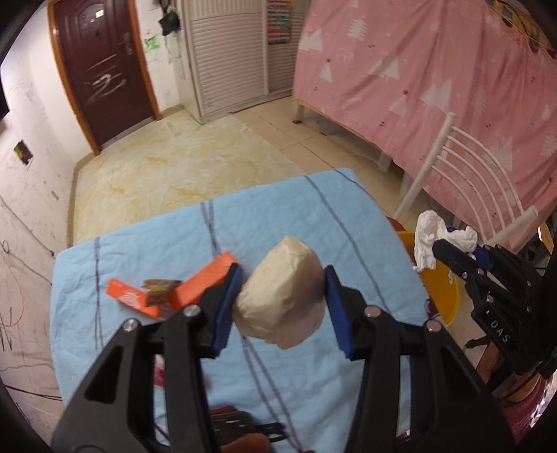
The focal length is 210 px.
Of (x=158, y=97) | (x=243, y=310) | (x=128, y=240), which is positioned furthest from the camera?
(x=158, y=97)

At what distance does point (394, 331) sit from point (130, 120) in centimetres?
263.7

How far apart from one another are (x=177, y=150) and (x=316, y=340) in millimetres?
1801

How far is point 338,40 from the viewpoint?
3.364 ft

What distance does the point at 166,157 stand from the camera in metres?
1.53

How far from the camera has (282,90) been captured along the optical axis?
2.09 metres

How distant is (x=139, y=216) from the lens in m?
1.20

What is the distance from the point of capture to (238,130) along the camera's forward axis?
1724 millimetres

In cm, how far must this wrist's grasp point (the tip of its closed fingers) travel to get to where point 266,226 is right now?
15.7

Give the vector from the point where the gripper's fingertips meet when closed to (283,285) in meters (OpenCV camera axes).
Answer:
(0.001, -0.005, -0.037)

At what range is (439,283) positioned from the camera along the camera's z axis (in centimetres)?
38.5

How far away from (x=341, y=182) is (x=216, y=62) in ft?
5.93

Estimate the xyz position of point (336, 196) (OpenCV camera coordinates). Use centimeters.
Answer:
(8.2, -3.6, 31.6)

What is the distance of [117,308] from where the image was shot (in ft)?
0.67

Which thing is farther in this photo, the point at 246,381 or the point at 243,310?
the point at 246,381

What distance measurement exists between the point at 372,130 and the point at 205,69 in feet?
4.69

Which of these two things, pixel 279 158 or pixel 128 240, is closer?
pixel 128 240

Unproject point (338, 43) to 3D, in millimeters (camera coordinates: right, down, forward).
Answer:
(377, -1184, 1036)

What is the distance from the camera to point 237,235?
27.5 centimetres

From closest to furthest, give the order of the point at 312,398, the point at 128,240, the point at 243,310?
1. the point at 243,310
2. the point at 312,398
3. the point at 128,240

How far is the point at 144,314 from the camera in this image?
0.20 m

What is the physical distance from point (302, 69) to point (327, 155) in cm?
72.4

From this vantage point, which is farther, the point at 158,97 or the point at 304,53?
the point at 158,97

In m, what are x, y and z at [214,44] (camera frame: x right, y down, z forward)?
(-0.557, -1.453, 1.273)

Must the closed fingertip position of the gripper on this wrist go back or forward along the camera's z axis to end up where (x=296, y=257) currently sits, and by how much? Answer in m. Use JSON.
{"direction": "back", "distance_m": 0.029}

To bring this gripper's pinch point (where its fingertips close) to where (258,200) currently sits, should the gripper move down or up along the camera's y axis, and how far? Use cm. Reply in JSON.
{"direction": "up", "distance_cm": 6.3}

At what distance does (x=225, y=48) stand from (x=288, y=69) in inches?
33.00
